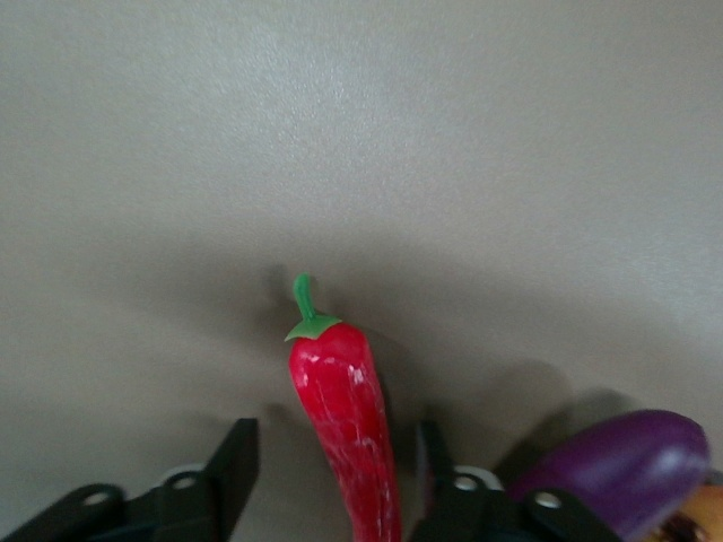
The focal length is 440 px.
Between the claim that the red chili @ column 334, row 378 is further left than the long purple eggplant and the claim that the long purple eggplant is further left than the red chili @ column 334, row 378, which is correct, the second claim or the first claim?
=> The first claim.
To push the long purple eggplant toward the gripper, which side of it should your hand go on, right or left, as seen from the camera?
=> Right.
